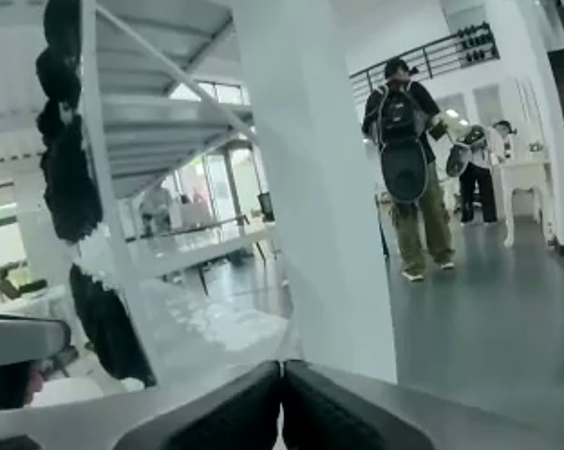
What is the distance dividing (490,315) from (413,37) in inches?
259.62

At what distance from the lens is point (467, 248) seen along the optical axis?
8.194ft

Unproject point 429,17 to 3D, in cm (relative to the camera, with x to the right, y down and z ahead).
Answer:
(337.7, -477.6, 484.7)

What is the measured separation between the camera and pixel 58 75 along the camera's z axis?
0.643 metres

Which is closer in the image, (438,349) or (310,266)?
(310,266)

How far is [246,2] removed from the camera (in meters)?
0.701

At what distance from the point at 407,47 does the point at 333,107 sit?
667.5 centimetres

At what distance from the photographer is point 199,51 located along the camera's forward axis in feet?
3.660

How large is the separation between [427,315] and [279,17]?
166.2 cm

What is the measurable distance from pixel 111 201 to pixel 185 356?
27.16 inches

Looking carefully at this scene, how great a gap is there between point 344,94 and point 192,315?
1.262 meters

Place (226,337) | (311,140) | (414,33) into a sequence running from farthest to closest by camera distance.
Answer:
1. (414,33)
2. (226,337)
3. (311,140)

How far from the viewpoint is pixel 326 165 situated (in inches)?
26.80

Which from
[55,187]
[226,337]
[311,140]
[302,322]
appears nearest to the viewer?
[55,187]

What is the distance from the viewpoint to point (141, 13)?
75.5cm

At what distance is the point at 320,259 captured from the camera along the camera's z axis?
2.456ft

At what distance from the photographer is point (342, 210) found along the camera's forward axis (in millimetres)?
716

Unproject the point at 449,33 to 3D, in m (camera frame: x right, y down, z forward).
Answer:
(3.752, -4.307, 4.749)

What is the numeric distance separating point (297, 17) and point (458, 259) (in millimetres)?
2476

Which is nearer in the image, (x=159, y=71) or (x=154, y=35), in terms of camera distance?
(x=154, y=35)

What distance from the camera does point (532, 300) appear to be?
123.7 centimetres

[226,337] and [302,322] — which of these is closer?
[302,322]

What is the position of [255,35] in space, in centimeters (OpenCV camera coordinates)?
(-7.9, -56.8, 71.2)
